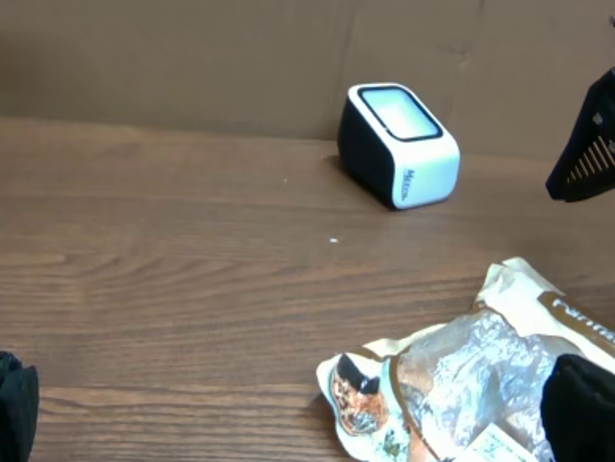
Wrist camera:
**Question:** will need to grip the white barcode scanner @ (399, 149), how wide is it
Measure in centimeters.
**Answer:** 14.3

